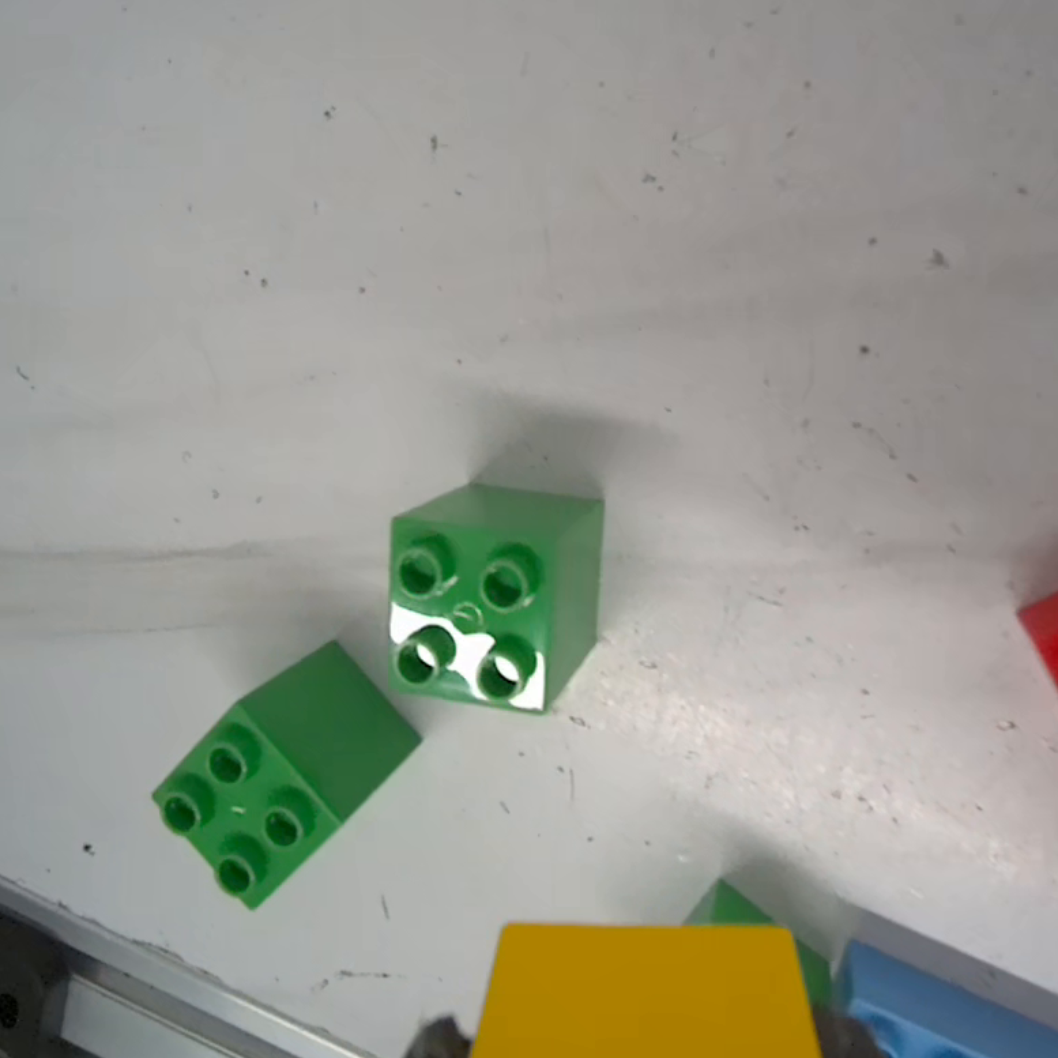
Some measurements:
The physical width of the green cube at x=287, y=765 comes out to 3.1 cm.
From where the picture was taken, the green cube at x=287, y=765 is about 18.2 cm away.
